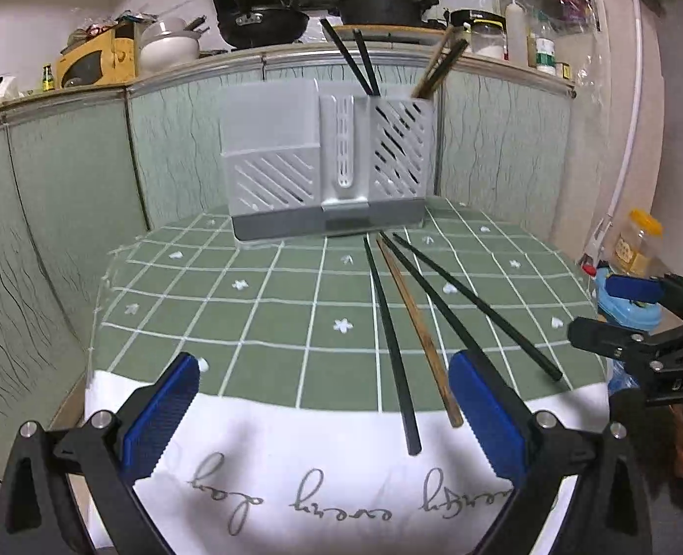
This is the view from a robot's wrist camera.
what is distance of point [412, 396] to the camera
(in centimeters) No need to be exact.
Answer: I'd say 17 centimeters.
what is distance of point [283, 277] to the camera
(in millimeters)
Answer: The camera is 280 millimeters from point [283, 277].
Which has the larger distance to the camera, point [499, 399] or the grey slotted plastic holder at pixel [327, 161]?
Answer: The grey slotted plastic holder at pixel [327, 161] is the more distant one.
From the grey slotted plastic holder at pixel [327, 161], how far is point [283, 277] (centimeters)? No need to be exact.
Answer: About 13 centimeters apart.
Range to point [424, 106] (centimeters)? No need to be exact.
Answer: Point [424, 106] sits about 29 centimeters away.
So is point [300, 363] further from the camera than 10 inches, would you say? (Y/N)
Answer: N
